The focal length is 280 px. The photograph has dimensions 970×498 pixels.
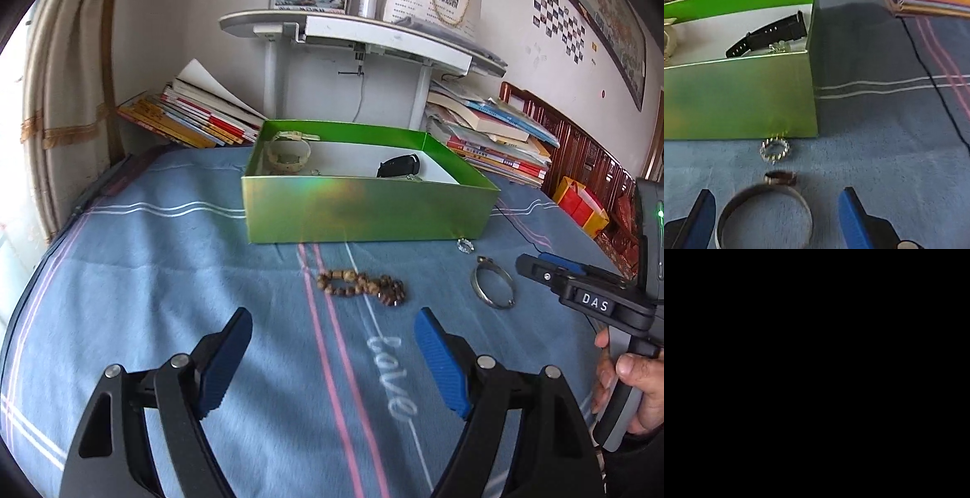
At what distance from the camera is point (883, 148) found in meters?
0.20

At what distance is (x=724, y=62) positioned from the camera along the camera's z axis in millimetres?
169

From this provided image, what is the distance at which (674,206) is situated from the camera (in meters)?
0.17

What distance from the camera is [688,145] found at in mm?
220

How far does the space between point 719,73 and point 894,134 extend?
0.13 m

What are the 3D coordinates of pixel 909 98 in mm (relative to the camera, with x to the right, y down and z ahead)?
(82, -23, 240)

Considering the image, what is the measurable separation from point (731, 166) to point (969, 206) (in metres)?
0.17

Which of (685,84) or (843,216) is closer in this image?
(843,216)

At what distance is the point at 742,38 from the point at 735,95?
0.16 meters

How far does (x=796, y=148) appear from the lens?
0.21 m

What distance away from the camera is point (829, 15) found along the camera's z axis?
377 mm

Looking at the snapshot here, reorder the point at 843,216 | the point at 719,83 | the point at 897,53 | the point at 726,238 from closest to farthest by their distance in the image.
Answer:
the point at 843,216 → the point at 726,238 → the point at 719,83 → the point at 897,53

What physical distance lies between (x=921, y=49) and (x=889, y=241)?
262 millimetres

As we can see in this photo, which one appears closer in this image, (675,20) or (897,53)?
(897,53)

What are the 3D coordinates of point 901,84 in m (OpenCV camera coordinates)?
(0.079, -0.037, 0.255)

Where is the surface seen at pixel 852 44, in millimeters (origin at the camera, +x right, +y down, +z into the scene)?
(42, -91, 314)

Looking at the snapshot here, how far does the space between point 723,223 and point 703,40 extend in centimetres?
27.1

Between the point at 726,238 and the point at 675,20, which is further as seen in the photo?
the point at 675,20

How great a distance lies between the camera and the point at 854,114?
0.755 feet

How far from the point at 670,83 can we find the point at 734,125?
5.8 centimetres

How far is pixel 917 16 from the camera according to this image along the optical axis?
34.8 centimetres

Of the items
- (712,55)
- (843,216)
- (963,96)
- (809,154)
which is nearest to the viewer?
(843,216)

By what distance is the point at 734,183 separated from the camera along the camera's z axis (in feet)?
0.62
